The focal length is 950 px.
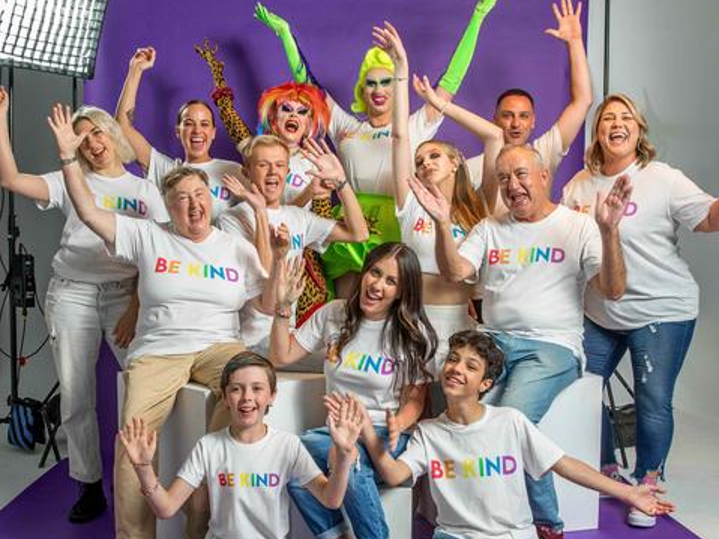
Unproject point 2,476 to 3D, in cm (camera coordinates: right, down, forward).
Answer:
(-141, 82, 373)

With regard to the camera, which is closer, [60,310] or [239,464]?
[239,464]

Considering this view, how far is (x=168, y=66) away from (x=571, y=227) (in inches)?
79.2

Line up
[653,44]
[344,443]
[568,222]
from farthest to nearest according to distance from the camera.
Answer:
1. [653,44]
2. [568,222]
3. [344,443]

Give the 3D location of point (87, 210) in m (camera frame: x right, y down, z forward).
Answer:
(-0.84, -0.18, 2.93)

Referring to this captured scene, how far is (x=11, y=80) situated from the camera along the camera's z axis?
3848 millimetres

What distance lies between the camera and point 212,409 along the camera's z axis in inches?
111

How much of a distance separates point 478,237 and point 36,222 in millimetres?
2592

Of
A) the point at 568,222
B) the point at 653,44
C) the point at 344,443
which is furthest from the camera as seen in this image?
the point at 653,44

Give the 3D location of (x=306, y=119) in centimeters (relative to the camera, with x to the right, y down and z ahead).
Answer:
(-20, -58, 367)

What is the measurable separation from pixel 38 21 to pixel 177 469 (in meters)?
1.80

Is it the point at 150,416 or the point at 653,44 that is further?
the point at 653,44

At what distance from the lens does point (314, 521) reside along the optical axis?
2660mm

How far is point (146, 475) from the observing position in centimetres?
239

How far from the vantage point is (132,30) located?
13.6 ft

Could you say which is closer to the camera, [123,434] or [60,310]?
[123,434]

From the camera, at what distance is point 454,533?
2.59 metres

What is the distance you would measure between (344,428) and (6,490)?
69.6 inches

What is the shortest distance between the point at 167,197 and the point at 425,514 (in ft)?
4.45

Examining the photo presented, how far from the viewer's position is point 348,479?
2.58m

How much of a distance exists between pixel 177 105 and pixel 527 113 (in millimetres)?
1527

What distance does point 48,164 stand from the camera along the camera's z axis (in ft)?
15.4

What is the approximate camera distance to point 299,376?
302 cm
